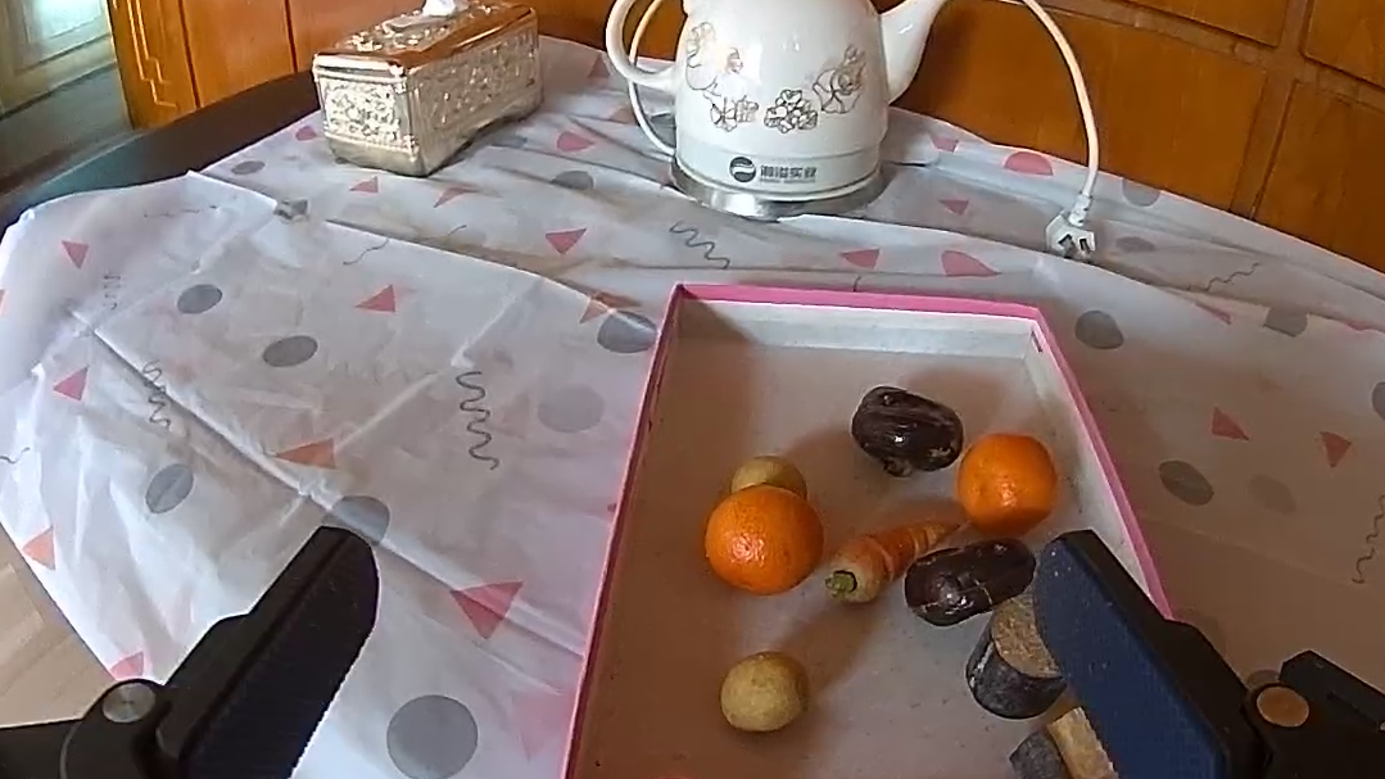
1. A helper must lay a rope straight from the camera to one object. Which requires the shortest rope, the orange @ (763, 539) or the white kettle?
The orange
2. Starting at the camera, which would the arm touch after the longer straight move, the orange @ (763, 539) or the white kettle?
The white kettle
